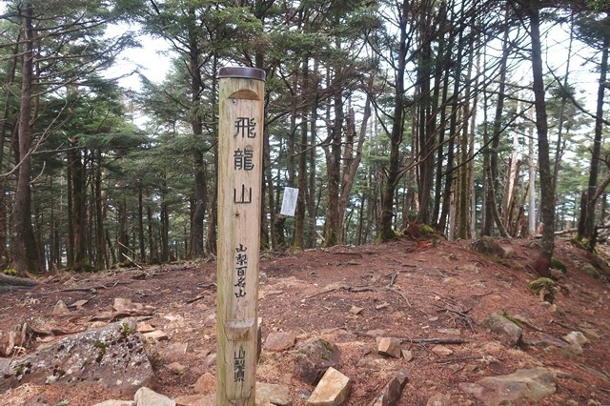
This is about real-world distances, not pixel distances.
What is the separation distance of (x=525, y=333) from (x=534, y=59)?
5.60 meters

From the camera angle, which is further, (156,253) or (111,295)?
(156,253)

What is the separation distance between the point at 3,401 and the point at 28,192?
9.67 m

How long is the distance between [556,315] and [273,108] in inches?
350

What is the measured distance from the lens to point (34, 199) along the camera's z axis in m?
18.0

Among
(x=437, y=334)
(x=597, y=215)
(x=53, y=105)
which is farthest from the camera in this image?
(x=597, y=215)

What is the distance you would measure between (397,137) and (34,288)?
8735mm

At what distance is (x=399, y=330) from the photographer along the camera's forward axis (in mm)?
4363

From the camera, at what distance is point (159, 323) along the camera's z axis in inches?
194

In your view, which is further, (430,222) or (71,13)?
(430,222)

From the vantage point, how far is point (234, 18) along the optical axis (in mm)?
7211

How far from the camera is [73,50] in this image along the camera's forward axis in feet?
38.0

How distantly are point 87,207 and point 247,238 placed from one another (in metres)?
20.1

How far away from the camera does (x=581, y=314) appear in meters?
6.27

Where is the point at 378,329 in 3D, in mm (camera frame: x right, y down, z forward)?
(886, 1514, 4434)

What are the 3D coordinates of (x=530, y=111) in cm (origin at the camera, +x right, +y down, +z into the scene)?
(1289, -520, 2114)

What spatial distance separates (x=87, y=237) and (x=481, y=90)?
20666 millimetres

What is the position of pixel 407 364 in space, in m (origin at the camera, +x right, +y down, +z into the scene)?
(1.01, 1.59, 3.64)

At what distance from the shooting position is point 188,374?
3.52 metres

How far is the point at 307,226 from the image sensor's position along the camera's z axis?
1811 cm

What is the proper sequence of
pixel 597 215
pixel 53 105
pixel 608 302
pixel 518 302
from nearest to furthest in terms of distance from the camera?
1. pixel 518 302
2. pixel 608 302
3. pixel 53 105
4. pixel 597 215

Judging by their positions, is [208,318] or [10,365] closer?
[10,365]

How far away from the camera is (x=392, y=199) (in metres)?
10.5
